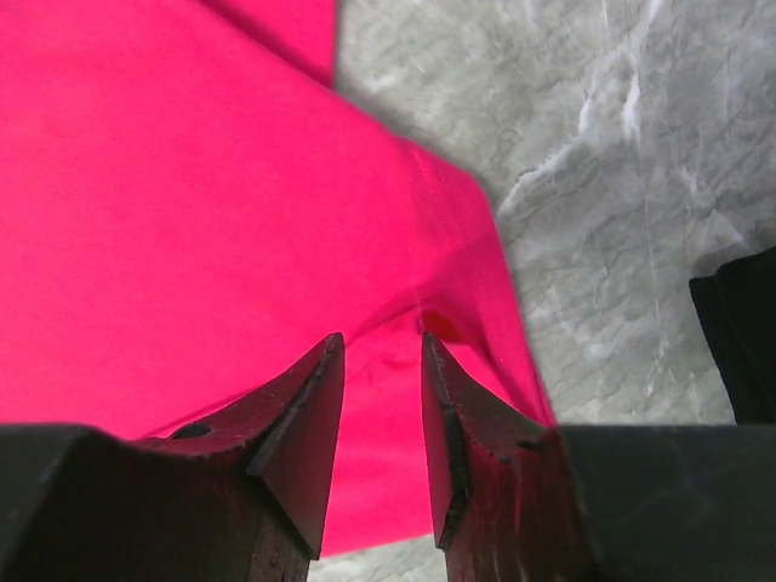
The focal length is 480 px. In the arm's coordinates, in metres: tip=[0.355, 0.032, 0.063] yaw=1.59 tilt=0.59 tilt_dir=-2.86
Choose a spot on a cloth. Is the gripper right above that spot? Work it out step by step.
Cloth: at (734, 300)
Going straight down, the gripper lands at: (408, 295)
Gap right in the picture ≈ 0.109 m
Gap up in the picture ≈ 0.014 m
Picture right, in the arm's axes = (cos(yaw), sin(yaw)) = (cos(1.59), sin(1.59)) = (-0.019, 1.000)
Picture up, in the arm's axes = (-sin(yaw), cos(yaw)) = (-1.000, -0.019)
Move = gap right × picture right + gap up × picture up = 0.109 × (-0.019, 1.000) + 0.014 × (-1.000, -0.019) = (-0.016, 0.109) m
Target = tip + move = (0.355, 0.032) + (-0.016, 0.109) = (0.339, 0.141) m
Length of the move = √((-0.016)² + 0.109²) = 0.110 m
Lined up (within 0.02 m)? 0.110 ≥ 0.02, so no
